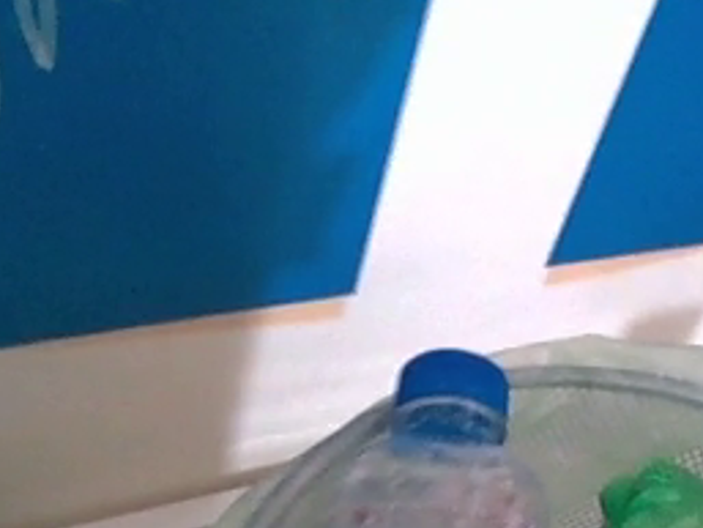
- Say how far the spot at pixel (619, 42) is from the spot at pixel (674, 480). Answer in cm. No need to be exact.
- Close to 26 cm.
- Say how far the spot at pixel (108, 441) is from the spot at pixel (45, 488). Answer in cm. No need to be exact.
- Close to 5 cm.
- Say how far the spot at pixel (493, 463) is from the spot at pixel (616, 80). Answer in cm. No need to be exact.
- Close to 33 cm.
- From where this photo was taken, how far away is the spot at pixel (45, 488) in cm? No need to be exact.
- Roughly 59 cm from the viewpoint.
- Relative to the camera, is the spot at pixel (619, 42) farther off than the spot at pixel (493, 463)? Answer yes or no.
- yes
